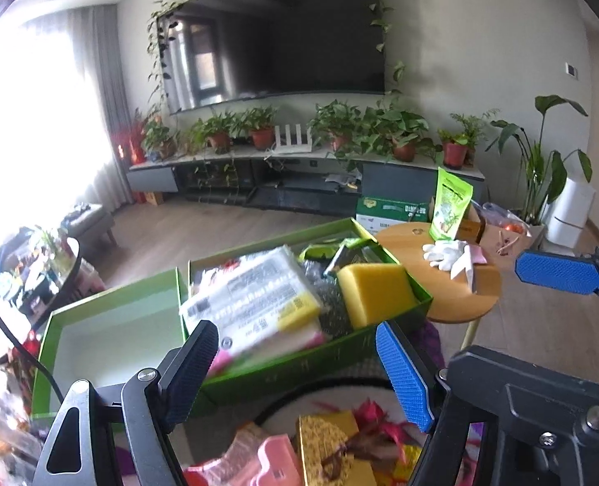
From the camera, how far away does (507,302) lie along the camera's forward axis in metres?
0.878

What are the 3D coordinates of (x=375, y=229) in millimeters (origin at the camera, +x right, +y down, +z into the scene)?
(360, -67, 1180)

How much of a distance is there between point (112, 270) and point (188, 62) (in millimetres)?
1564

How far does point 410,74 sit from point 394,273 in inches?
53.66

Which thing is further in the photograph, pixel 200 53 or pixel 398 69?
pixel 200 53

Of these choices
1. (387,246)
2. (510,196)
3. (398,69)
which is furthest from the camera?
(510,196)

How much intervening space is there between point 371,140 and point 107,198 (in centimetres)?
238.4

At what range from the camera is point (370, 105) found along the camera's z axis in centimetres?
127.9

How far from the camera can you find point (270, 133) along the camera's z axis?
4.767ft

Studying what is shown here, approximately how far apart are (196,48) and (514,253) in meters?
2.360

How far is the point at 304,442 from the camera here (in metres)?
0.166

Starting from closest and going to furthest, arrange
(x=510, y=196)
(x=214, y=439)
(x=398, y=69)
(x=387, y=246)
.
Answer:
1. (x=214, y=439)
2. (x=387, y=246)
3. (x=398, y=69)
4. (x=510, y=196)

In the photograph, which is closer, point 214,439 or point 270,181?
point 214,439

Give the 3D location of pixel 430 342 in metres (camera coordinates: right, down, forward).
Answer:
(0.172, 0.128, 0.282)

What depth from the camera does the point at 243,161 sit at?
1530 mm

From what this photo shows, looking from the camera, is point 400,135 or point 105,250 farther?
point 105,250

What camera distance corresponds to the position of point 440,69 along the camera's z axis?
100.3cm

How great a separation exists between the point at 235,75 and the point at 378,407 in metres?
1.801

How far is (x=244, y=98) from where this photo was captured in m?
1.466

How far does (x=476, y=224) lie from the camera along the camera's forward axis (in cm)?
102.2

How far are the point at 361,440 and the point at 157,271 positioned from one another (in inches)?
56.96

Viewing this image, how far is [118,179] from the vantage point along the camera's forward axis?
6.646ft

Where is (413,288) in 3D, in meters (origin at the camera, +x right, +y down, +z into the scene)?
(0.143, 0.055, 0.293)
